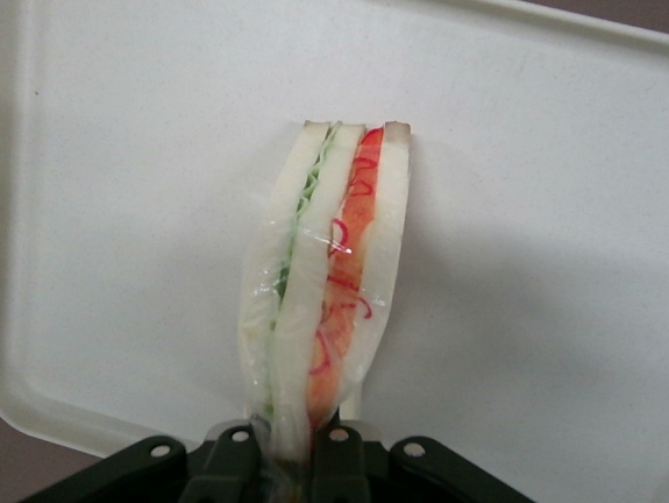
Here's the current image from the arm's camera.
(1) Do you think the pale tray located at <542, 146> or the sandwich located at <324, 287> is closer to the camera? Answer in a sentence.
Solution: Of the sandwich located at <324, 287> and the pale tray located at <542, 146>, the one nearer the lens is the sandwich.
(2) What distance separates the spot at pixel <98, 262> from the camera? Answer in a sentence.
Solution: The distance from the camera to the spot at pixel <98, 262> is 236 mm.
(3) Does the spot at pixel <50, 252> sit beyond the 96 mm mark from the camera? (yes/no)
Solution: Yes.
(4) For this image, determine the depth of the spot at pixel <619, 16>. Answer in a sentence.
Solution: The distance between the lens and the spot at pixel <619, 16> is 181 mm.
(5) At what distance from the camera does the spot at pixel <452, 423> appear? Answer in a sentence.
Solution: The camera depth at the spot at pixel <452, 423> is 229 mm.
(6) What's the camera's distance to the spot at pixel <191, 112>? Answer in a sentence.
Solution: The distance between the camera and the spot at pixel <191, 112> comes out to 212 mm.
